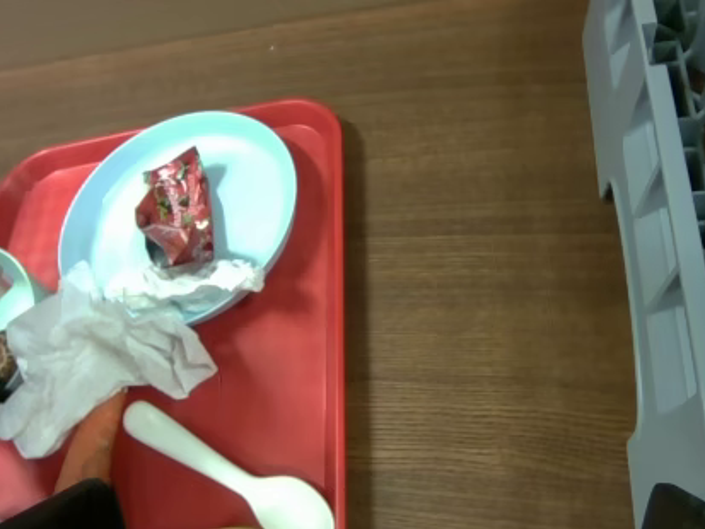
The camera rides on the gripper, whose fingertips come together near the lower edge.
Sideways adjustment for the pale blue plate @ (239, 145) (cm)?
Compared with the fingertips, the pale blue plate @ (239, 145) sits off to the side by 10.6 centimeters left.
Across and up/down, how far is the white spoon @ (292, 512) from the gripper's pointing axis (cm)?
In the tool frame, pointing the fingers straight at the white spoon @ (292, 512) calls for a shift of 4.6 centimeters left and 15.2 centimeters down.
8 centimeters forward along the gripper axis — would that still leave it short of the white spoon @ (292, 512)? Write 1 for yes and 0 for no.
1
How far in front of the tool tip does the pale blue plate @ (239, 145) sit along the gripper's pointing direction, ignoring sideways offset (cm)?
The forward offset of the pale blue plate @ (239, 145) from the gripper's fingertips along the gripper's pointing direction is 35.6 centimeters.
